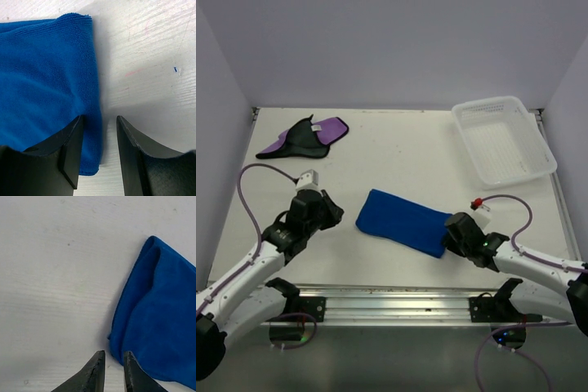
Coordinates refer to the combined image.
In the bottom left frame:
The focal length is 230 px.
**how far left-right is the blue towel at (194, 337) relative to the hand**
9.9 cm to the right

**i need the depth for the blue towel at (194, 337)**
about 30.7 cm

